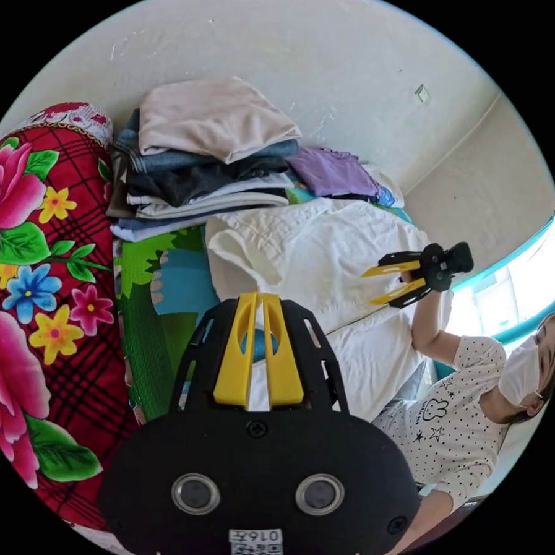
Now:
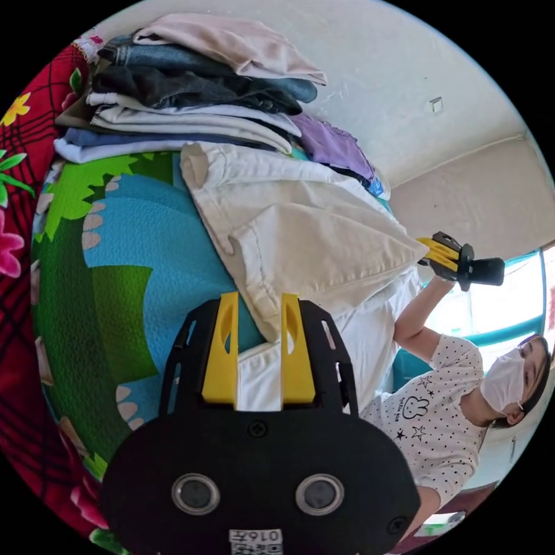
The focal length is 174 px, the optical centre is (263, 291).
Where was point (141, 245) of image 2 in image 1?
[192, 298]
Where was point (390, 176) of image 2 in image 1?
[404, 180]
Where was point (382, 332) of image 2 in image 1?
[397, 342]
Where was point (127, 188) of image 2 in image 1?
[174, 260]
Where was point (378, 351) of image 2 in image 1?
[393, 360]
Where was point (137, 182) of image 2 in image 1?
[180, 255]
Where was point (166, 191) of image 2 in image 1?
[202, 258]
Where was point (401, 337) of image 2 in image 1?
[420, 344]
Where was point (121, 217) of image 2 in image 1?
[176, 280]
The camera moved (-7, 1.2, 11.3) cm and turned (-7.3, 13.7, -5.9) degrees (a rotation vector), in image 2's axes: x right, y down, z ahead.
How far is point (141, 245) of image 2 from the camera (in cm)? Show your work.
In image 1: (192, 298)
Lens distortion: too large to triangulate
Depth ≈ 19.1 cm
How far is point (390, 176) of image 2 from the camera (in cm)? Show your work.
In image 1: (404, 180)
Lens distortion: too large to triangulate
Depth ≈ 137.7 cm
